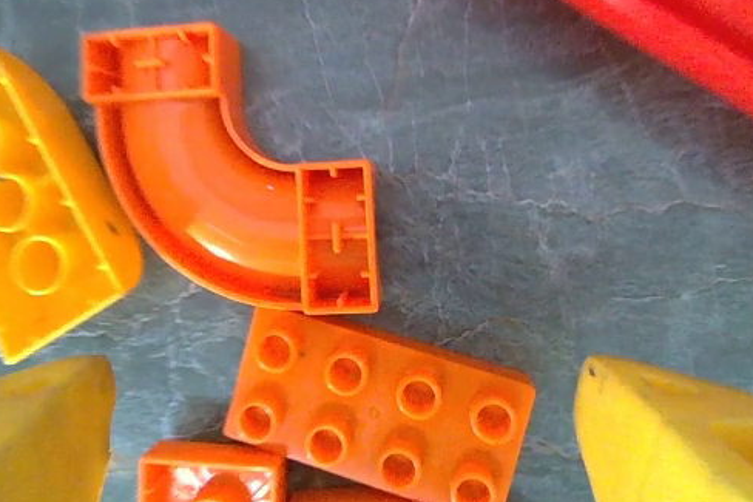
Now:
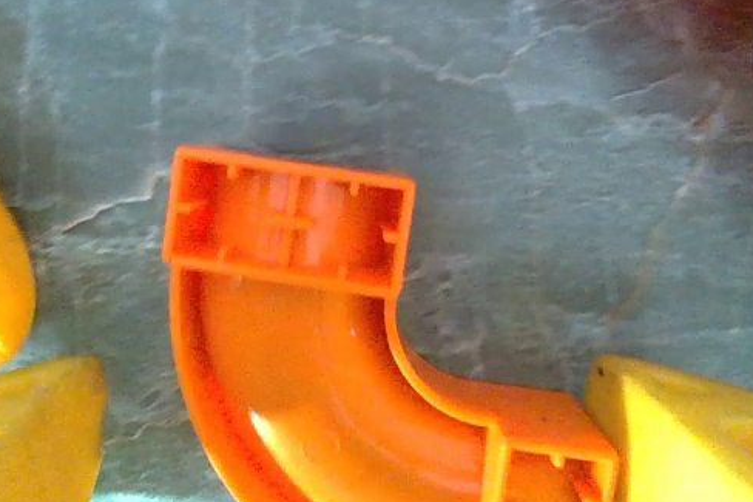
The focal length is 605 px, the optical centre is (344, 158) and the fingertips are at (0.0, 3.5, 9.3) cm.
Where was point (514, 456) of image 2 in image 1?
[308, 177]
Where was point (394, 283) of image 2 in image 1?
[211, 90]
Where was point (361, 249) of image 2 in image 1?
[195, 73]
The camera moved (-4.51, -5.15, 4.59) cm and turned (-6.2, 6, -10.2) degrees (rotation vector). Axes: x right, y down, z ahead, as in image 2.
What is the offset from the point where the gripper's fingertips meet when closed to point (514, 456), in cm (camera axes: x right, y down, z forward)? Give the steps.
Same point in image 1: (308, 177)
Lens distortion: small
With the camera's turn undone = (308, 177) rotated by (6.2, -6, 10.2) degrees = (247, 99)
Parallax in y = 99 - 456 = -357 px
Pixels from centre = 99 - 158 = -59 px
Depth = (focal length · move down - pixels from centre · move ahead) / parallax = (605 · (-5.15) - (-59) · 4.59) / (-357) = (-3115.75 - (-270.81)) / (-357) = -2844.94 / (-357) = 8.0 cm
Right of the camera = (x - centre x) · depth / focal length = (514 - 344) · 8.0 / 605 = 2.2 cm
Down from the camera = (y - centre y) · depth / focal length = (456 - 158) · 8.0 / 605 = 3.9 cm
Offset = (right, down, depth) - fingertips = (2.2, 3.9, 8.0) - (0.0, 3.5, 9.3) = (2.2, 0.4, -1.3) cm
Between the fingers? maybe
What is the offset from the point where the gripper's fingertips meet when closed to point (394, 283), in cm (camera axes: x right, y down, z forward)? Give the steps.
Same point in image 1: (211, 90)
Lens distortion: small
With the camera's turn undone = (211, 90) rotated by (6.2, -6, 10.2) degrees = (161, -10)
Parallax in y = -10 - 283 = -293 px
Pixels from centre = -10 - 158 = -168 px
Depth = (focal length · move down - pixels from centre · move ahead) / parallax = (605 · (-5.15) - (-168) · 4.59) / (-293) = (-3115.75 - (-771.12)) / (-293) = -2344.63 / (-293) = 8.0 cm
Right of the camera = (x - centre x) · depth / focal length = (394 - 344) · 8.0 / 605 = 0.7 cm
Down from the camera = (y - centre y) · depth / focal length = (283 - 158) · 8.0 / 605 = 1.7 cm
Offset = (right, down, depth) - fingertips = (0.7, 1.7, 8.0) - (0.0, 3.5, 9.3) = (0.7, -1.8, -1.3) cm
Between the fingers? no
